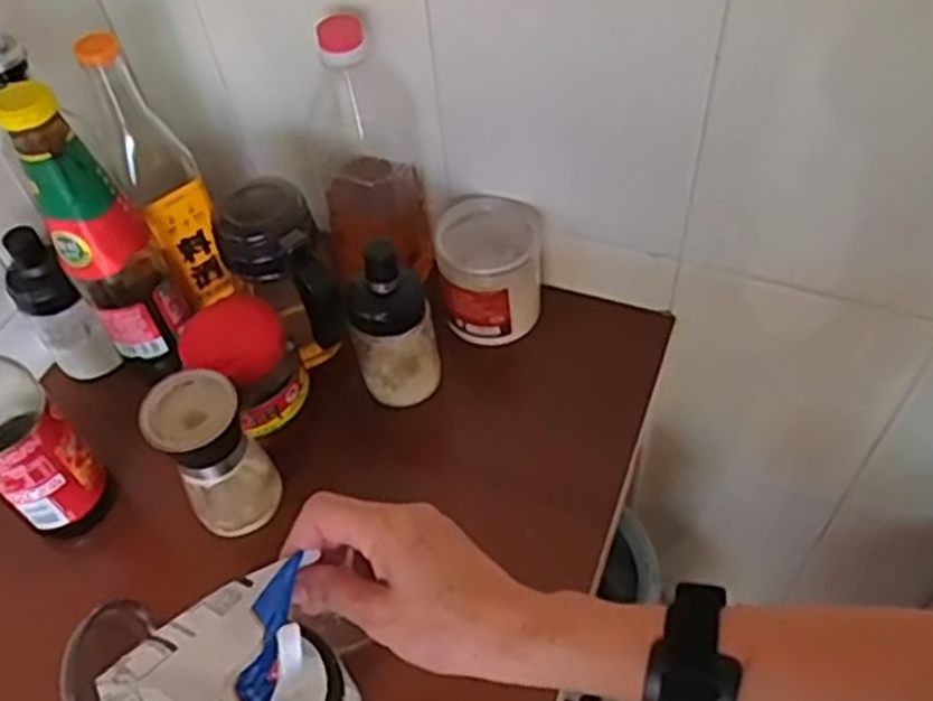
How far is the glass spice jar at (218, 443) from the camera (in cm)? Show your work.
Edges: (170, 375), (252, 533)
Physical size ≈ 12.4 cm
Size in pixels = √((252 - 170)² + (533 - 375)²) = 178 px
Focal length ≈ 850 px
Distance from the camera = focal length × physical size / size in pixels = 850 × 12.4 / 178 = 59.2 cm
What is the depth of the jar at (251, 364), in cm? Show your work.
Edges: (197, 312), (296, 416)
Physical size ≈ 10.7 cm
Size in pixels = √((296 - 197)² + (416 - 312)²) = 144 px
Distance from the camera = focal length × physical size / size in pixels = 850 × 10.7 / 144 = 63.2 cm
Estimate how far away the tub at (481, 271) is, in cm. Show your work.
Edges: (488, 194), (488, 346)
Physical size ≈ 12.8 cm
Size in pixels = 346 - 194 = 152 px
Distance from the camera = focal length × physical size / size in pixels = 850 × 12.8 / 152 = 71.6 cm
